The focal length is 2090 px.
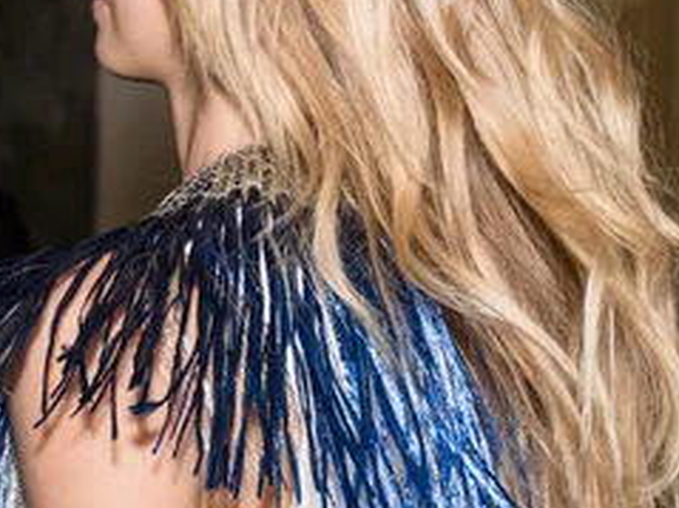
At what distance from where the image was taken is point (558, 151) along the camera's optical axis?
4.18ft

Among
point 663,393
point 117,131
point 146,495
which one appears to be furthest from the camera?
point 117,131

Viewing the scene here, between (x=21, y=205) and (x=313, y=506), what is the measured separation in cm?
266

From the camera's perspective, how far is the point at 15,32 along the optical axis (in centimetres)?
380

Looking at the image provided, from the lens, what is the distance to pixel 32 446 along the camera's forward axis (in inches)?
43.9

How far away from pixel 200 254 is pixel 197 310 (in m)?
0.03

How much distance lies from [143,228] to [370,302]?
135 millimetres

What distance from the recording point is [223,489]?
1153 mm

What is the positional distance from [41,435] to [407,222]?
239 millimetres

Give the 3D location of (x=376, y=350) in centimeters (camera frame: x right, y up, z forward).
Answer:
(2, -5, 118)

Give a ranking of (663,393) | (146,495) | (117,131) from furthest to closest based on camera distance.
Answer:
1. (117,131)
2. (663,393)
3. (146,495)

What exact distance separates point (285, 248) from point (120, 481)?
0.57 feet

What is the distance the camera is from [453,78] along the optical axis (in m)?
1.25

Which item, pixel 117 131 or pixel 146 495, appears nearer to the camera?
pixel 146 495

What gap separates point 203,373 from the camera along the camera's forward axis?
1127 millimetres

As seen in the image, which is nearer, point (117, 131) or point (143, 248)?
point (143, 248)

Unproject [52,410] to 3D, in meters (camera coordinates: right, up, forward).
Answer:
(-0.15, -0.08, 1.10)

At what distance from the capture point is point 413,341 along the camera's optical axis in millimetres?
1200

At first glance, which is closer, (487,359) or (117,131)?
(487,359)

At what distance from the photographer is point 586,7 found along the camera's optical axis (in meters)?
1.44

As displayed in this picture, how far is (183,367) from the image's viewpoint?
1.13 m

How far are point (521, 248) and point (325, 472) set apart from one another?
20 centimetres

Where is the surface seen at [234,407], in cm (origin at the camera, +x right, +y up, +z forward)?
(-6, -8, 113)
